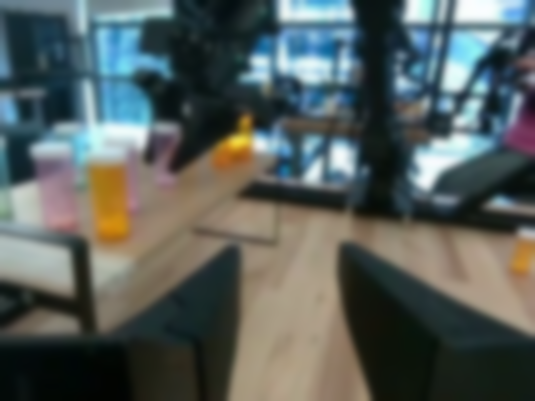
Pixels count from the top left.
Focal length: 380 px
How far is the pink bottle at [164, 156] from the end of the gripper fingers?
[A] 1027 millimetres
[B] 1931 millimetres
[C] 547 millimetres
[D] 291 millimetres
[D] 291 millimetres
